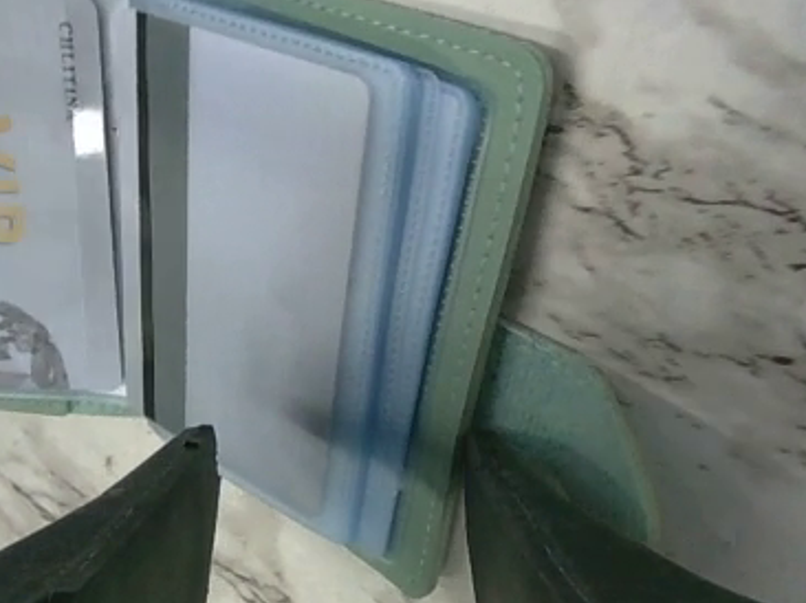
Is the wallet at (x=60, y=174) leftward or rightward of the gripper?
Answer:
Left
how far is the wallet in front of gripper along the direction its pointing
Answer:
About 5 cm
